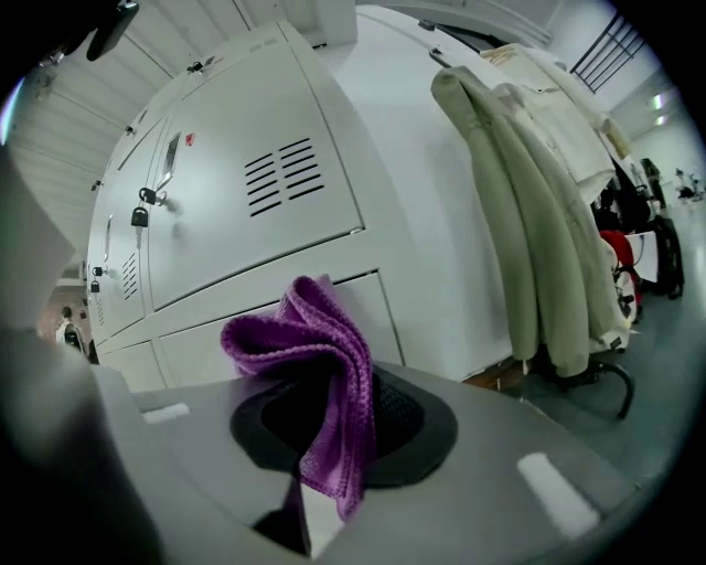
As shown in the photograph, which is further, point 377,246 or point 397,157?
point 397,157

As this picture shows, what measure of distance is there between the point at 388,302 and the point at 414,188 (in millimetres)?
615

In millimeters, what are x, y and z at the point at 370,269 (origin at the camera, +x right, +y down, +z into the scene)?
(14, -7, 116)

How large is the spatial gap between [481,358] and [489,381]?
11.7cm

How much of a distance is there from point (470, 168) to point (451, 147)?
0.408 ft

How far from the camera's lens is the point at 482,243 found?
20.77 inches

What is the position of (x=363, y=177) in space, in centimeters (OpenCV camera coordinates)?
(1.0, -8.0, 11.8)

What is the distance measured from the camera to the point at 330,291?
12.2 centimetres

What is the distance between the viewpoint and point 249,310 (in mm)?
122

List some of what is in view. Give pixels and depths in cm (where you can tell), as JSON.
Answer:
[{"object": "purple cloth", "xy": [310, 353]}, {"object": "pale metal locker doors", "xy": [253, 211], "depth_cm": 12.4}]

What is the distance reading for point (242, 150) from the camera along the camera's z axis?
5.00 inches

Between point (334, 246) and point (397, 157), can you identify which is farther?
point (397, 157)

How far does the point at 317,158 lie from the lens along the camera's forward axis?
121 millimetres

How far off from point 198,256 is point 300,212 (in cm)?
11.2

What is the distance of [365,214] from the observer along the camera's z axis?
0.385ft

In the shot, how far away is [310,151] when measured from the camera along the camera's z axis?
122mm

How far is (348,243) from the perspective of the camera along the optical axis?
0.386ft
